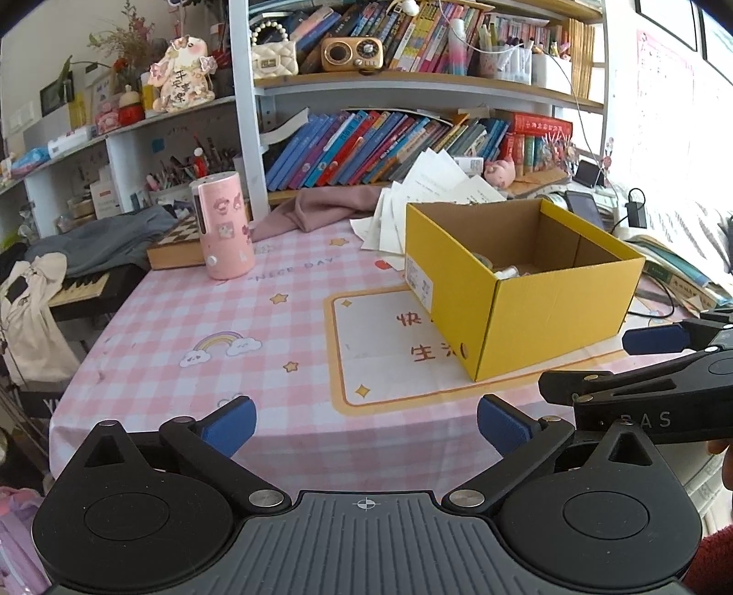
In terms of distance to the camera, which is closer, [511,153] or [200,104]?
[200,104]

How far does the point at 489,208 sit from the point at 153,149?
3.342 feet

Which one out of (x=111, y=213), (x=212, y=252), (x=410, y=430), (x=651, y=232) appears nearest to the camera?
(x=410, y=430)

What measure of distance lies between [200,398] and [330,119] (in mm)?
692

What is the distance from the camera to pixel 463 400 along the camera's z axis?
12.20 inches

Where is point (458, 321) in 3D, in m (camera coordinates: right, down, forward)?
(0.092, 0.006, 0.340)

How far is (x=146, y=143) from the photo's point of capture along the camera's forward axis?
2.621 ft

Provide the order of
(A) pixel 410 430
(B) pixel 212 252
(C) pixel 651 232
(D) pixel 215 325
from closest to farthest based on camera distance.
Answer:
1. (A) pixel 410 430
2. (D) pixel 215 325
3. (B) pixel 212 252
4. (C) pixel 651 232

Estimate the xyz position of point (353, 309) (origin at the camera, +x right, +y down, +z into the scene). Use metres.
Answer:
(-0.019, -0.009, 0.438)

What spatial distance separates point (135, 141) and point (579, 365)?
116.0 centimetres

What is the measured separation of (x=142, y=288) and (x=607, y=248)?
73.3cm

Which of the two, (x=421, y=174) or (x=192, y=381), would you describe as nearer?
(x=192, y=381)

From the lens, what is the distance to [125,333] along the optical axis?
408 millimetres

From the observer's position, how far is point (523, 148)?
81.7 cm

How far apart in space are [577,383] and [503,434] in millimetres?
73

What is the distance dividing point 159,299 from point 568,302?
567mm

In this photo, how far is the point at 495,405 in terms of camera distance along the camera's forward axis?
0.392 ft

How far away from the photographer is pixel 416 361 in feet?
1.169

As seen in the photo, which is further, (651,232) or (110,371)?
(651,232)

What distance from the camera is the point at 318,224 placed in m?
0.671

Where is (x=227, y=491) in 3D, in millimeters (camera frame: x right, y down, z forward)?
(-30, 37, 61)

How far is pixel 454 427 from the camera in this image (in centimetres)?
29.9

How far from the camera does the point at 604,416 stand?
107mm
